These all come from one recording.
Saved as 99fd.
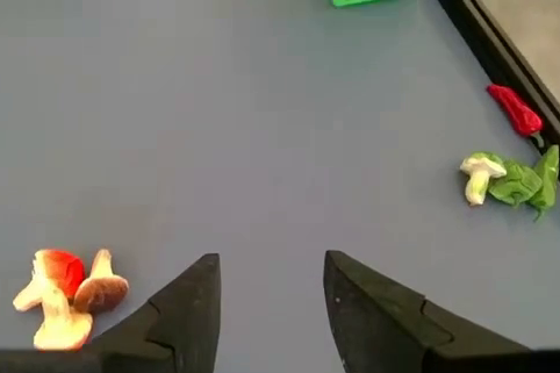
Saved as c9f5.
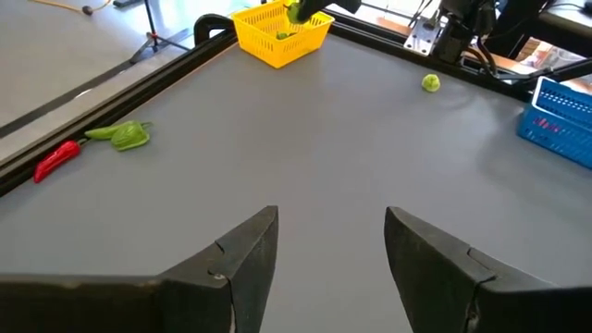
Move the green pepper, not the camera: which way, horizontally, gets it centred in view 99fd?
left
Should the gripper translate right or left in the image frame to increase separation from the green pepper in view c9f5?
right
